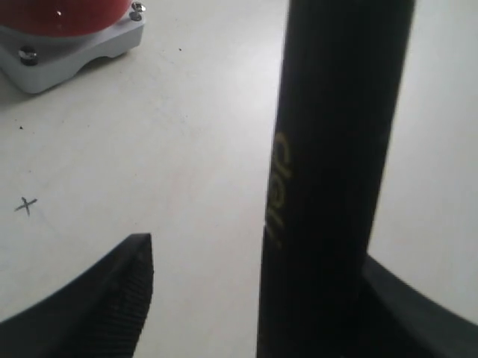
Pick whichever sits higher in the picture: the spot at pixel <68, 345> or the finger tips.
the finger tips
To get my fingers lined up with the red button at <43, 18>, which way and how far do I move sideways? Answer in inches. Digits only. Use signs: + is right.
-3.8
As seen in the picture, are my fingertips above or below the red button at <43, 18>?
below
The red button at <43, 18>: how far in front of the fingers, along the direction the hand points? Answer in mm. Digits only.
92
